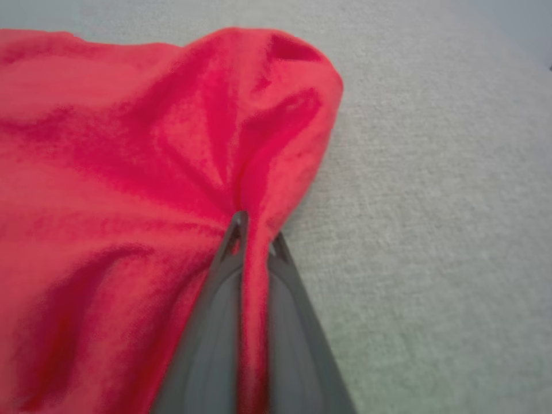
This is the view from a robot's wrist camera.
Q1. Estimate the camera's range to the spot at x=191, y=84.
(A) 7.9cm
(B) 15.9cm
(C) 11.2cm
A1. C

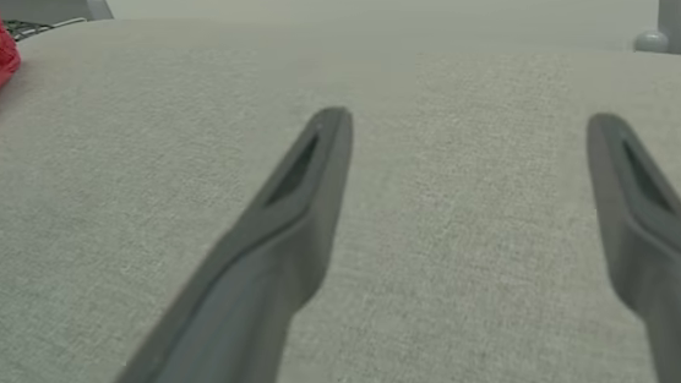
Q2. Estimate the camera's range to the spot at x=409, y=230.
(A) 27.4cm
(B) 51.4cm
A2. A

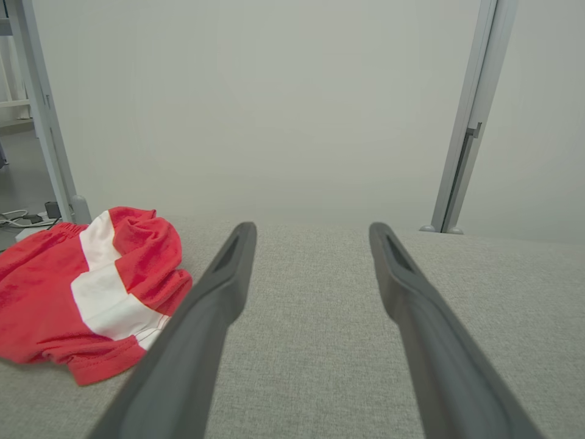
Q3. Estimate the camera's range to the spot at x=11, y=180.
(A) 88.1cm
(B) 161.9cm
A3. B

